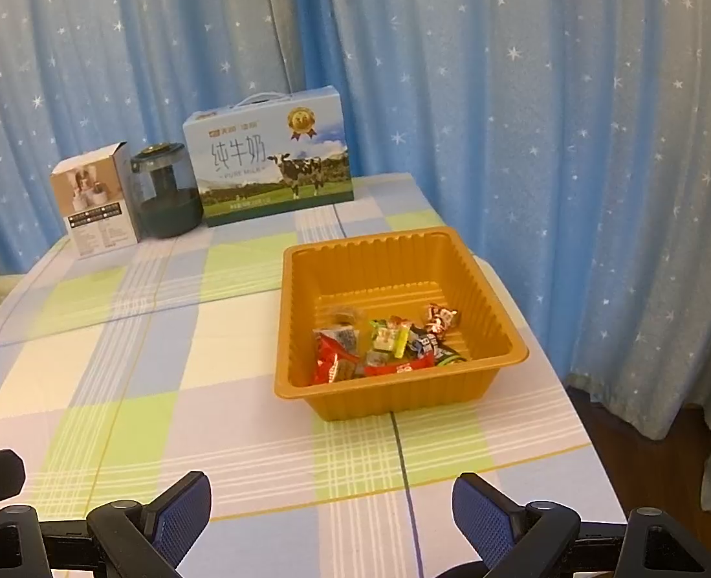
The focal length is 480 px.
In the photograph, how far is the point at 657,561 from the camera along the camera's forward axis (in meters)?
0.068

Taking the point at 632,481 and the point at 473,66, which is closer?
the point at 473,66

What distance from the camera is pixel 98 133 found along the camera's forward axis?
1.102 m

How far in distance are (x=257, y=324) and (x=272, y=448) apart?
7.94 inches

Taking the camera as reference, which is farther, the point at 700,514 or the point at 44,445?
the point at 700,514

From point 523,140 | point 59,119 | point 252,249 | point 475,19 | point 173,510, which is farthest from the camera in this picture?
point 59,119

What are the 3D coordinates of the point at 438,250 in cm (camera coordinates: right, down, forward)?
(10.5, -5.0, 61.1)

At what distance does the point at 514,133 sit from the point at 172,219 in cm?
70.4

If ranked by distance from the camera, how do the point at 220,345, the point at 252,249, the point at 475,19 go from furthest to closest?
the point at 475,19
the point at 252,249
the point at 220,345

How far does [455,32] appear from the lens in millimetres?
869

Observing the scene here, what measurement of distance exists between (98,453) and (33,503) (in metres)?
0.089

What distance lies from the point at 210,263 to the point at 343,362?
1.272 feet

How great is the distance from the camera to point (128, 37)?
956mm

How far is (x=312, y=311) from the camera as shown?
572 millimetres

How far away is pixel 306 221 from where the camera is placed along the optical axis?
32.81 inches

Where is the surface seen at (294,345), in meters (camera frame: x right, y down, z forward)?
(-0.057, 0.052, 0.452)

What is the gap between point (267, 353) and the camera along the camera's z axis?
53.6cm

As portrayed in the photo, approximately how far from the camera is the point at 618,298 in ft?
3.841

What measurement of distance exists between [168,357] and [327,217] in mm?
395

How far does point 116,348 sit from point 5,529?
56.8 centimetres

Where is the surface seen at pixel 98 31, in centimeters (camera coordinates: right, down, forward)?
(-60.4, -65.9, 94.7)

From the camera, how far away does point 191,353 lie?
554 mm

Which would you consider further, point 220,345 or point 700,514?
point 700,514
